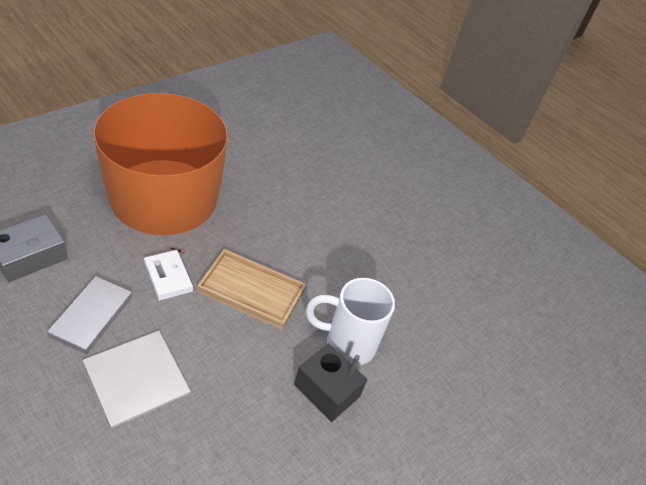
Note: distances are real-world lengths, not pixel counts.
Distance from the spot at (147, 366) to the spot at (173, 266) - 15.6 centimeters
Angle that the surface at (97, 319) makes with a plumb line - 90°
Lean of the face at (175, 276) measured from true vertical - 90°
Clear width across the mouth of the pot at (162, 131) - 17.7 centimeters
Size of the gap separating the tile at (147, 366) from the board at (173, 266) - 5.0 centimeters
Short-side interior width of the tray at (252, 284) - 7.0 centimeters
